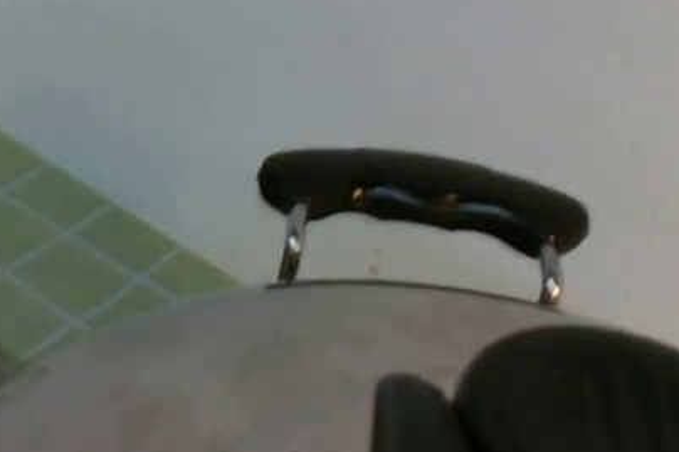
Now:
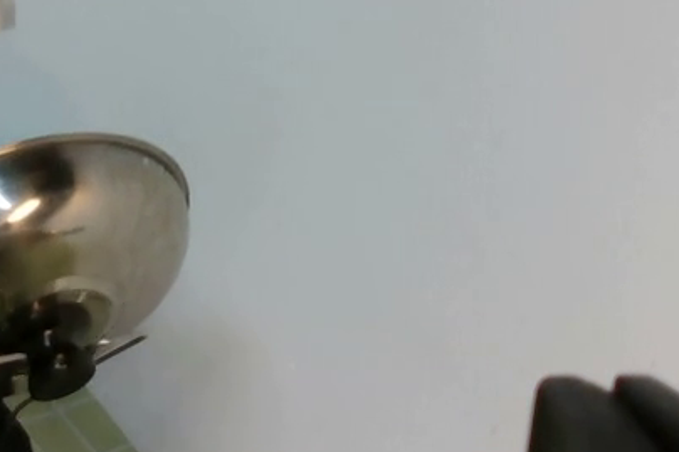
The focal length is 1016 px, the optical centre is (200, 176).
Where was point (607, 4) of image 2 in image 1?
out of view
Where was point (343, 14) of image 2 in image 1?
out of view
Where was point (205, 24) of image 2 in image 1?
out of view
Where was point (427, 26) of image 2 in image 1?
out of view
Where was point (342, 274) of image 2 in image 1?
out of view
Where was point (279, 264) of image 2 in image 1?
out of view
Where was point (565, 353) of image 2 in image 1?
out of view
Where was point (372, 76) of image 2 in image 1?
out of view
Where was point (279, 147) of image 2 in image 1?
out of view
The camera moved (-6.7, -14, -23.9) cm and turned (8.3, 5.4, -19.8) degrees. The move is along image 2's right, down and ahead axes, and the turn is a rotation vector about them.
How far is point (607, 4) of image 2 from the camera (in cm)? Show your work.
In image 1: out of view, so can't triangulate
Estimated depth ≈ 54.5 cm
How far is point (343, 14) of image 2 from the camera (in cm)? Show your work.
In image 1: out of view, so can't triangulate
Estimated depth ≈ 64.1 cm
